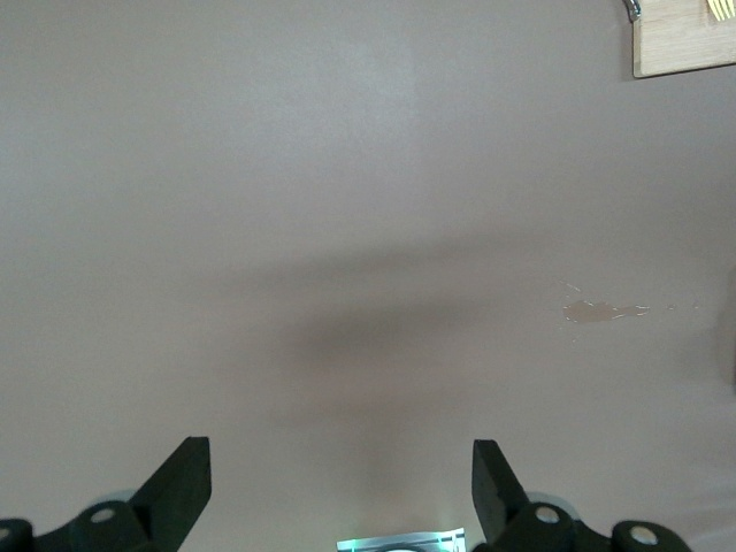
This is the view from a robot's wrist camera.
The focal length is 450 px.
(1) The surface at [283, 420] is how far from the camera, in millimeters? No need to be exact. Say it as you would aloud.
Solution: Six hundred nineteen millimetres.
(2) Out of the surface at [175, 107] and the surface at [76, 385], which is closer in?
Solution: The surface at [175, 107].
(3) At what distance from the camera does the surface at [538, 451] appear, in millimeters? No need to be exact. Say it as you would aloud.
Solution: Six hundred thirty-eight millimetres.
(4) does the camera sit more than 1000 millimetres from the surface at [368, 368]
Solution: No.
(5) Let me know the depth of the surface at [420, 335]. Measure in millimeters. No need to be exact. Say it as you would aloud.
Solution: Five hundred eighty-eight millimetres.
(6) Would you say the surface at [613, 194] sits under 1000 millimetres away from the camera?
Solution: Yes.
